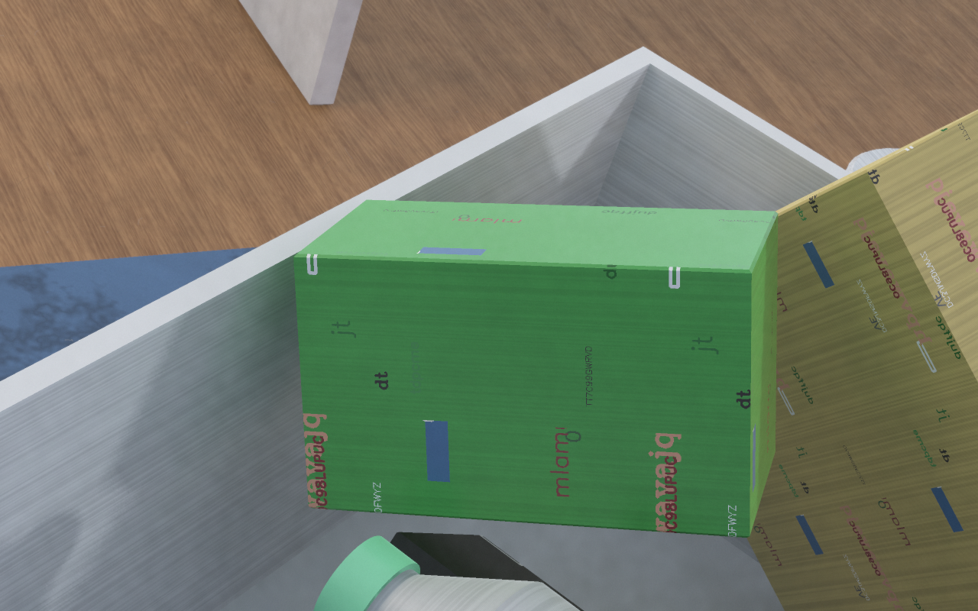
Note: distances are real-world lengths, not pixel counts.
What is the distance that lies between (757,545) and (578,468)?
0.167m

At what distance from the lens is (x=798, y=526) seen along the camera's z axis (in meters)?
0.661

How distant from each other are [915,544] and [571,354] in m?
0.143

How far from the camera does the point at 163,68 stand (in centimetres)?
218.5

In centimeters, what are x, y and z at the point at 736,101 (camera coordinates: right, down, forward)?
(31.4, -25.8, 250.1)

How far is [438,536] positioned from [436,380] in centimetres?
9.4

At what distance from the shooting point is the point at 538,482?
54.8cm

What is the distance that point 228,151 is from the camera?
6.873ft

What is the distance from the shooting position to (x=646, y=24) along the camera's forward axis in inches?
102.19

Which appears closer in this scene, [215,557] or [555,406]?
[555,406]

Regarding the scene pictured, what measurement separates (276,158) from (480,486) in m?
1.587

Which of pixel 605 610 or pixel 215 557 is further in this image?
pixel 605 610

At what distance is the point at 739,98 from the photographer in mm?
2510

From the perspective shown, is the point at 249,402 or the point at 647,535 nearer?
the point at 249,402

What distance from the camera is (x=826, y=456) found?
2.057 feet

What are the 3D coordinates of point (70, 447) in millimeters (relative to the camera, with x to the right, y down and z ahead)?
(-113, 38, 532)

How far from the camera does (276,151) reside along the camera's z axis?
2.120 meters

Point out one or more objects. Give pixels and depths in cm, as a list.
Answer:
- box (542,363): 53.8 cm
